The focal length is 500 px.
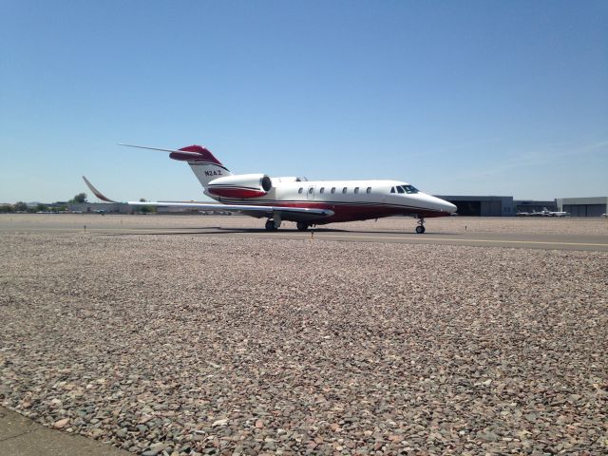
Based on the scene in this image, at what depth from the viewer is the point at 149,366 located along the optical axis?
16.5 ft

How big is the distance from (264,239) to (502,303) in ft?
49.2

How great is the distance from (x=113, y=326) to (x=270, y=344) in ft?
7.60

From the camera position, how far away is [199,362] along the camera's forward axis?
5.14 metres

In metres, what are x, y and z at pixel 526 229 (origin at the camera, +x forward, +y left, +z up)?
(33.34, -14.93, -0.10)

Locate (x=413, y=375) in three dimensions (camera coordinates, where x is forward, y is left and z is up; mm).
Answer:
(4707, -1038, -1397)

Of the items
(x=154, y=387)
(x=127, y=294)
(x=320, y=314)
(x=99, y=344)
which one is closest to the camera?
(x=154, y=387)

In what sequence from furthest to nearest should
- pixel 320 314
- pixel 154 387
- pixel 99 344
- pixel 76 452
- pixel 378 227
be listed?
pixel 378 227
pixel 320 314
pixel 99 344
pixel 154 387
pixel 76 452

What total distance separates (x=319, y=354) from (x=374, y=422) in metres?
1.65

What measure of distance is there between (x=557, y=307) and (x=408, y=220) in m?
51.6

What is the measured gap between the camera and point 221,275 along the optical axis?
1109 centimetres

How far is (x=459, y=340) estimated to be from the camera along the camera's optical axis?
5836 millimetres

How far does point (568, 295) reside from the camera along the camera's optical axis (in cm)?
840

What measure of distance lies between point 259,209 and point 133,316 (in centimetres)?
2373

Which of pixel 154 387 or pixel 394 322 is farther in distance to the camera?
pixel 394 322

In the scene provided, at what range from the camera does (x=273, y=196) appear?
3228 cm

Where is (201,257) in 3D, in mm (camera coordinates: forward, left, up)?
(14531, 2982, -874)

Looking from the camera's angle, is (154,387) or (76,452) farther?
(154,387)

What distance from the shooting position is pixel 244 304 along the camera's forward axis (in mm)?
7926

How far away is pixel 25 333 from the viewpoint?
6250 mm

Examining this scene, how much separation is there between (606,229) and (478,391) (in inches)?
1343

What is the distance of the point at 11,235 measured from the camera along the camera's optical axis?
24609 mm
